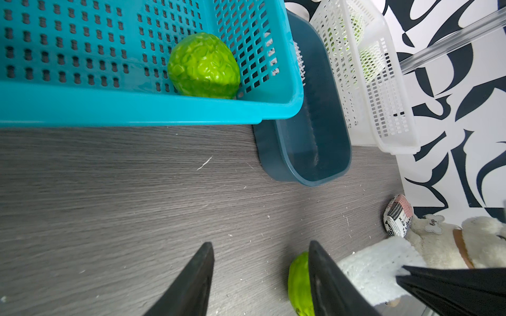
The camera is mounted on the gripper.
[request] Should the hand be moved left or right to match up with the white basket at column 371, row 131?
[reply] Right
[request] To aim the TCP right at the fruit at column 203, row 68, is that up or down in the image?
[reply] Up
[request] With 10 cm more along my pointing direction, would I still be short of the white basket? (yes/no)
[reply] Yes
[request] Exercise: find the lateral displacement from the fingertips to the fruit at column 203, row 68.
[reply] Left by 5.0 cm
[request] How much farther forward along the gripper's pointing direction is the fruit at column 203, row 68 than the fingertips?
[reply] 11.6 cm
